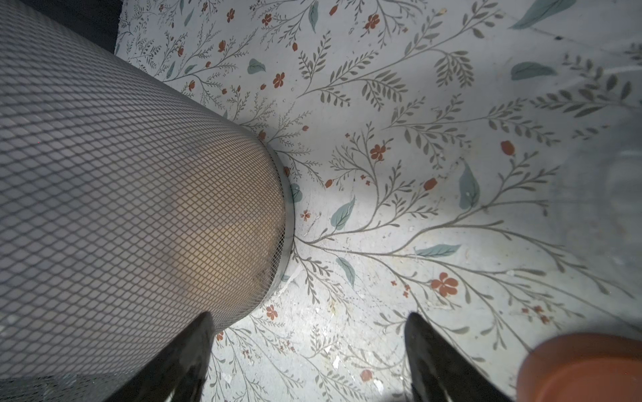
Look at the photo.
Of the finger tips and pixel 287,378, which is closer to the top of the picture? the finger tips
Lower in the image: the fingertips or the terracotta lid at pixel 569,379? the terracotta lid at pixel 569,379
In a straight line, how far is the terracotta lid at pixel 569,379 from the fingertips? about 137 millimetres
